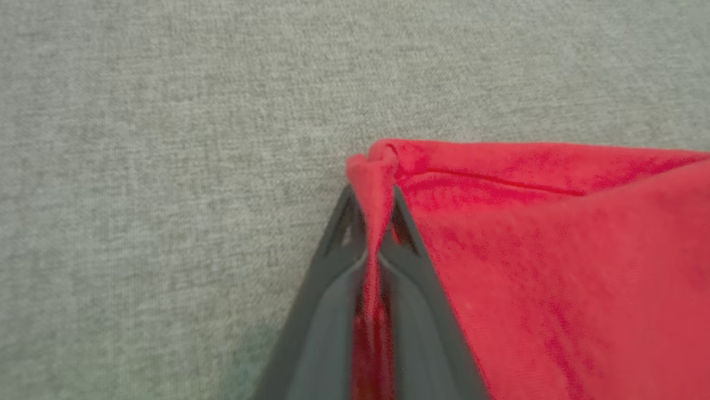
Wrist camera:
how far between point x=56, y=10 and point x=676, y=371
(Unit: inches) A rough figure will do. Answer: 7 inches
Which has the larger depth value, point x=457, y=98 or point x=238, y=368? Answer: point x=457, y=98
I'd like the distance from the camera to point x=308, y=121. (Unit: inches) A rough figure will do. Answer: 4 inches
